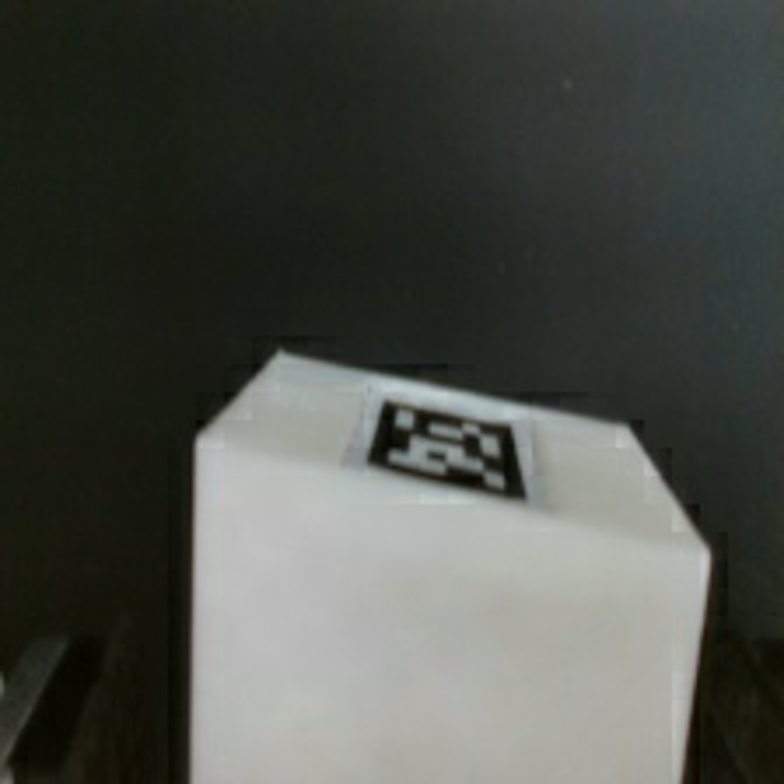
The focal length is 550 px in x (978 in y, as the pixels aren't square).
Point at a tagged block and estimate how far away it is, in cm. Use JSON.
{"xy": [439, 596], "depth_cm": 6.5}
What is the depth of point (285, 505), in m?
0.066
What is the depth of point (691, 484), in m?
0.090
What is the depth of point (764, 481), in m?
0.088
